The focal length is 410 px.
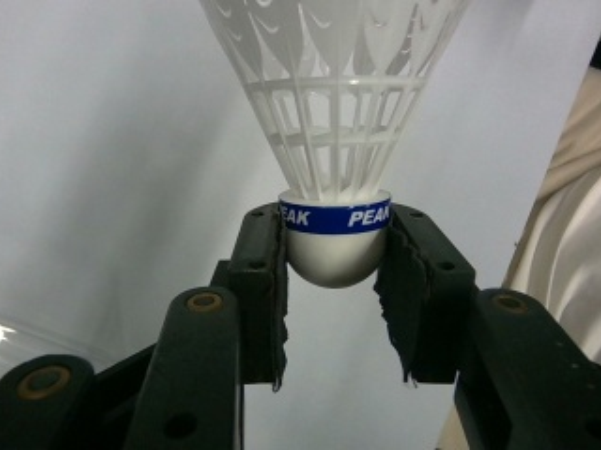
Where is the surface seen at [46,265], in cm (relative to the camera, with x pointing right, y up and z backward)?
(-13.8, -2.2, -21.7)

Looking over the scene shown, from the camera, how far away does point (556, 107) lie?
0.269 metres

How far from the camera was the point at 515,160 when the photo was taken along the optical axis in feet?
0.866

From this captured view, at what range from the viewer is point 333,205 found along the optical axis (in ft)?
0.257

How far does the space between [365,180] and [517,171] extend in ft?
0.745

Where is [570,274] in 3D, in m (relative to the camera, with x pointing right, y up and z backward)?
(0.193, -0.036, -0.293)

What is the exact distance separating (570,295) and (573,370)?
28.7 centimetres

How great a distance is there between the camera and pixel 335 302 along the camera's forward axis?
24.4 centimetres

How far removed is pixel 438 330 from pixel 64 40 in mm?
245

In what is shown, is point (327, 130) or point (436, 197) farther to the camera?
point (436, 197)

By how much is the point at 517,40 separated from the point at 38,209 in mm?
307

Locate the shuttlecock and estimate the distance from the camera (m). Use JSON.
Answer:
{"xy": [329, 141], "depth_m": 0.071}

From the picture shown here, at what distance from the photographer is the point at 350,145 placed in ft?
0.238

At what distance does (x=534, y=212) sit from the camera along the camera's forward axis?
0.320 m

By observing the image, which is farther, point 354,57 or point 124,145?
point 124,145

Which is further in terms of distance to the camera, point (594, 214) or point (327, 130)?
point (594, 214)

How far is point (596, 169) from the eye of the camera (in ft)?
1.044

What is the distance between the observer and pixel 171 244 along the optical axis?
0.229 metres
